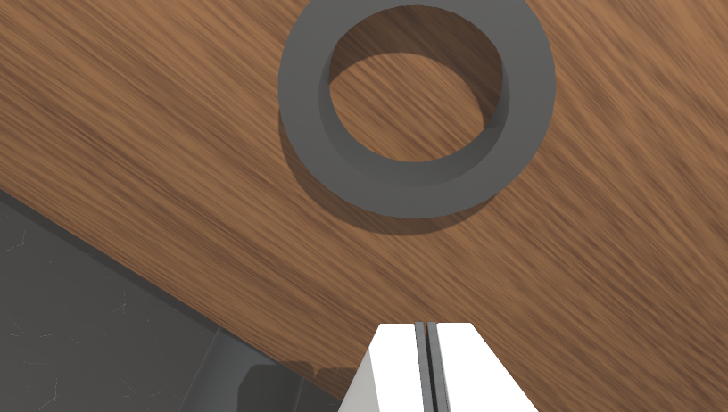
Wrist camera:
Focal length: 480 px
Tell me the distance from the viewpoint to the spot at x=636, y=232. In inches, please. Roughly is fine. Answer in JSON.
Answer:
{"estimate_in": 9}
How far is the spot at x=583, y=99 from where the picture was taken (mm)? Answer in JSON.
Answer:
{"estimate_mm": 207}
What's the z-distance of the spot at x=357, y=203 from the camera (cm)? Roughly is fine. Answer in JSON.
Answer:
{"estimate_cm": 22}
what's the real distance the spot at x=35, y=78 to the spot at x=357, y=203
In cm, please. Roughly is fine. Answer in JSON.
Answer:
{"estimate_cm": 17}
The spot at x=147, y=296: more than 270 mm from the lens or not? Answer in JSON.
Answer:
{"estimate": true}
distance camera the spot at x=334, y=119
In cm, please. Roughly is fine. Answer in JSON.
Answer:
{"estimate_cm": 22}
